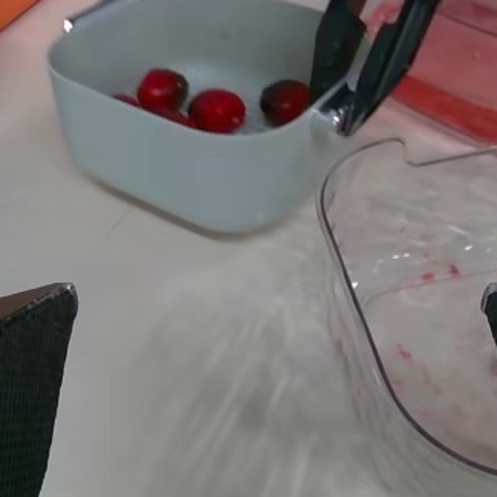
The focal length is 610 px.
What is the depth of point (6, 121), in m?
0.408
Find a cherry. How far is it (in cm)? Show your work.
Location: (216, 112)
Endpoints: (188, 110), (245, 110)
Apparent size = 245 - 188 = 57 px
Real size ≈ 3.4 cm
Depth = focal length × real size / apparent size = 610 × 3.4 / 57 = 36.4 cm
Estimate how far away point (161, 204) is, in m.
0.325
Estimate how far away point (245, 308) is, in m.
0.293
